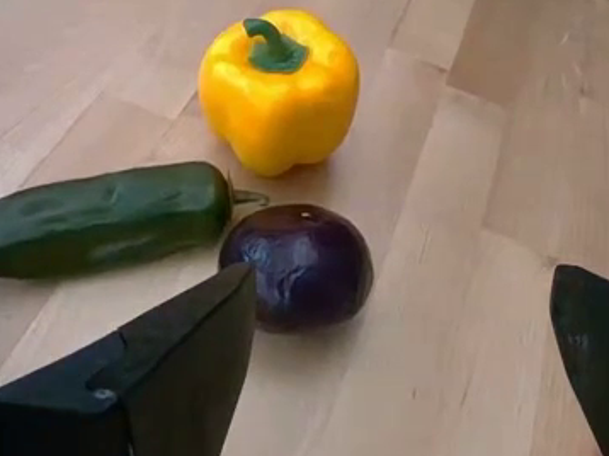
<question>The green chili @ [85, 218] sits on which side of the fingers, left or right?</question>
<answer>Left.</answer>
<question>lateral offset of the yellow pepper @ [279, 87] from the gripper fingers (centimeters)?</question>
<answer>It's 5 cm to the left.</answer>
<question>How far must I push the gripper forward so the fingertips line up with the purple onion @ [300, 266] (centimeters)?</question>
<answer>Still 11 cm.</answer>
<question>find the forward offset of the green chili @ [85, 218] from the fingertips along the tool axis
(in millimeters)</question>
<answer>The green chili @ [85, 218] is 128 mm ahead.</answer>
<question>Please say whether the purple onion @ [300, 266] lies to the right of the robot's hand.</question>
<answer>no</answer>
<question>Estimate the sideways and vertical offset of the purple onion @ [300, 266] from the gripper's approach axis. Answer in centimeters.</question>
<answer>Go 3 cm to the left and 5 cm down.</answer>
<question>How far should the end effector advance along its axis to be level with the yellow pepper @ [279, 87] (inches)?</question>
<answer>Around 6 in forward.</answer>
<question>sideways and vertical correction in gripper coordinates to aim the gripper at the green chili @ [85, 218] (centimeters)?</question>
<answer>The alignment correction needed for the green chili @ [85, 218] in gripper coordinates is 13 cm to the left and 4 cm down.</answer>
